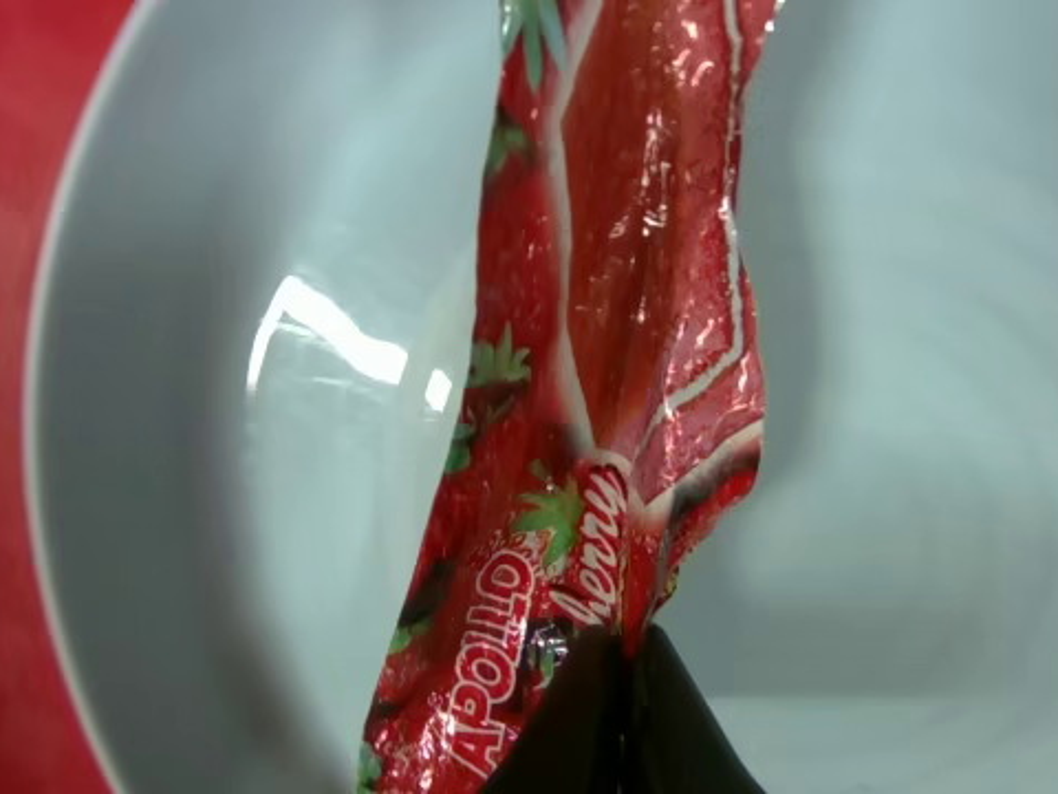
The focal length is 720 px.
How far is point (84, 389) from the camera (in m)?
0.084
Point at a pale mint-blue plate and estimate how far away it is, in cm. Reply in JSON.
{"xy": [981, 398], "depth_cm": 8.4}
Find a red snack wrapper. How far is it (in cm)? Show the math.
Location: (609, 398)
Edge pixels: (467, 377), (761, 433)
Apparent size = sqrt((761 - 467)^2 + (433 - 377)^2) = 299 px
Real size: about 3.6 cm
Depth = focal length * real size / apparent size = 720 * 3.6 / 299 = 8.7 cm
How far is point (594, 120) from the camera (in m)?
0.080
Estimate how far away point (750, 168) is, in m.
0.085
